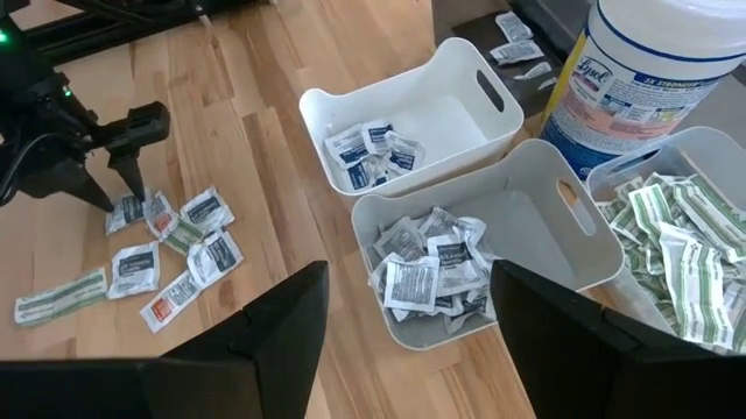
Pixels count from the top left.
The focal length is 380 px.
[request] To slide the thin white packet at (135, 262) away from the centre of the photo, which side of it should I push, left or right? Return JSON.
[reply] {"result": "right"}
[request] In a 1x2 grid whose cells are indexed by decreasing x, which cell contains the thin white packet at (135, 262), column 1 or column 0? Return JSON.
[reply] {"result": "column 1"}
